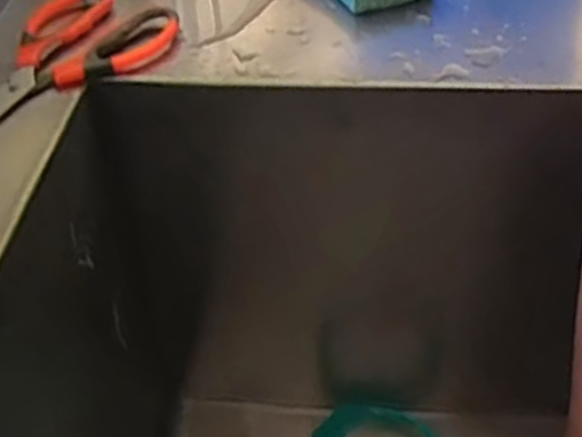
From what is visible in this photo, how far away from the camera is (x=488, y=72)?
491 millimetres

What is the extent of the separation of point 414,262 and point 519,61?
311mm

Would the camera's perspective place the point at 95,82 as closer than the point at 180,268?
Yes

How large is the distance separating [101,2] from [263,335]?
38.3 cm

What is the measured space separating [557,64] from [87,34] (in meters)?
0.320

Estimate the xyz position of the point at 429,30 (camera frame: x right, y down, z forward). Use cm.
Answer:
(9.7, -13.2, 52.8)

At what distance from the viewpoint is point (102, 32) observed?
53.1 cm

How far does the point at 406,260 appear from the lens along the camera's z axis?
771 mm

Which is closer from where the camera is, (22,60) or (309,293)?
(22,60)

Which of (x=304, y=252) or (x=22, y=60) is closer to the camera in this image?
(x=22, y=60)

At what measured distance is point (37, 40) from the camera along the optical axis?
0.516 metres

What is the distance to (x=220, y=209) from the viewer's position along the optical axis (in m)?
0.685

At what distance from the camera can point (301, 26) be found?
537 millimetres

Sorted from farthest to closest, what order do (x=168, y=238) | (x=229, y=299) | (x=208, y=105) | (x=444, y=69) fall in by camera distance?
(x=229, y=299)
(x=168, y=238)
(x=208, y=105)
(x=444, y=69)

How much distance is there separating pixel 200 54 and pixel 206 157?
11.9 centimetres

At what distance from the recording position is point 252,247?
2.403ft

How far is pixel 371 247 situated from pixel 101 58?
35.1 cm

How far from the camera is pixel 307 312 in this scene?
791 mm

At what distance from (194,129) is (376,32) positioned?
15.6 cm

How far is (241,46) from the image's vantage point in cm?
52.0

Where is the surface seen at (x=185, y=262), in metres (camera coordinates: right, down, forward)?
(-0.099, 0.041, 0.727)

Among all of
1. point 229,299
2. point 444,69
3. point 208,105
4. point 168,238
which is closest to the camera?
point 444,69

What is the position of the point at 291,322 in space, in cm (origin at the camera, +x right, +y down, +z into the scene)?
(0.0, 10.6, 79.2)
